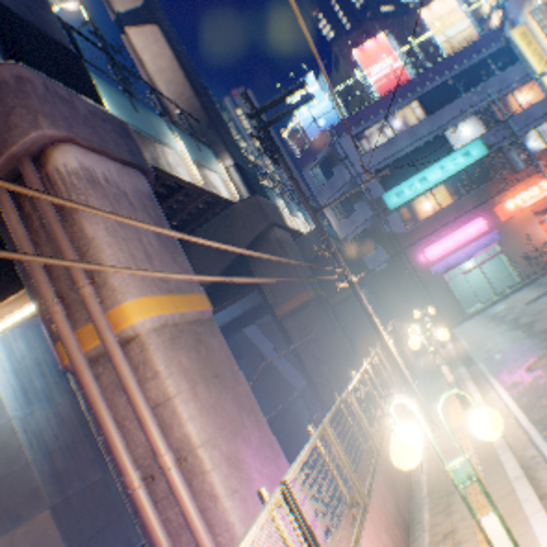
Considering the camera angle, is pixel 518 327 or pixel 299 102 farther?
pixel 518 327

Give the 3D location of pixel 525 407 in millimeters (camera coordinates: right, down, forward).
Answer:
(5535, 2834, 12808)

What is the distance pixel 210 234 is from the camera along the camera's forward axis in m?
22.9

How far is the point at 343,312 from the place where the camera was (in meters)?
36.0

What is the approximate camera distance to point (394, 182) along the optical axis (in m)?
40.4

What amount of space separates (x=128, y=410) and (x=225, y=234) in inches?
554

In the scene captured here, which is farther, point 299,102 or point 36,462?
point 36,462

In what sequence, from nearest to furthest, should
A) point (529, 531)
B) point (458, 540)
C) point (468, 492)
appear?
point (529, 531)
point (458, 540)
point (468, 492)

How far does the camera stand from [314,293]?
23.1 metres

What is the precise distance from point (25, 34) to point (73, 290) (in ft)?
15.4

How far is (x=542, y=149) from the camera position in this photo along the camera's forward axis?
123 feet

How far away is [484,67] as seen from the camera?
38876 mm

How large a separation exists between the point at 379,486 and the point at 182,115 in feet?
60.4

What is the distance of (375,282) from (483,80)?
1615 centimetres

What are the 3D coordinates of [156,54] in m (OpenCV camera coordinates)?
(-4.75, -9.20, 24.35)

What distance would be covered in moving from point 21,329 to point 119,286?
51.2 ft

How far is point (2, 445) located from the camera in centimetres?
2061

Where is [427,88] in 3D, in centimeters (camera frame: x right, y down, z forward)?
(1083, -1306, 3921)

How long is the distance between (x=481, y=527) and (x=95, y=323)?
583 centimetres

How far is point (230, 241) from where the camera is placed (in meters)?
22.7

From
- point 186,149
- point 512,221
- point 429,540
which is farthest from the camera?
point 512,221

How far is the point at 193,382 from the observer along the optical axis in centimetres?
951
